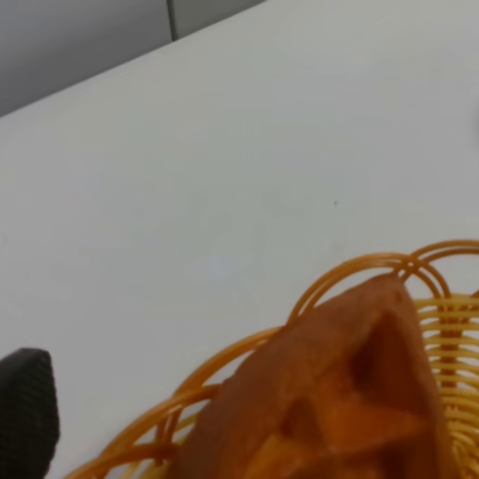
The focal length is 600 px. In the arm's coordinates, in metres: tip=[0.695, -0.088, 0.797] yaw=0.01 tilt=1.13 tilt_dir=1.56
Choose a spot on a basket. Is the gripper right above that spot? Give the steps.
Basket: at (451, 252)
Going straight down, the gripper lands: below the picture
Offset right in the picture ≈ 0.071 m
Offset up in the picture ≈ 0.100 m
Picture right, in the arm's axes = (cos(yaw), sin(yaw)) = (cos(0.01), sin(0.01)) = (1.000, 0.010)
Picture up, in the arm's axes = (-sin(yaw), cos(yaw)) = (-0.010, 1.000)
Move = offset right × picture right + offset up × picture up = 0.071 × (1.000, 0.010) + 0.100 × (-0.010, 1.000) = (0.070, 0.101) m
Target = tip + move = (0.695, -0.088) + (0.070, 0.101) = (0.765, 0.013) m
Distance to move = √(0.070² + 0.101²) = 0.123 m
Lined up (within 0.02 m)? 0.123 ≥ 0.02, so no
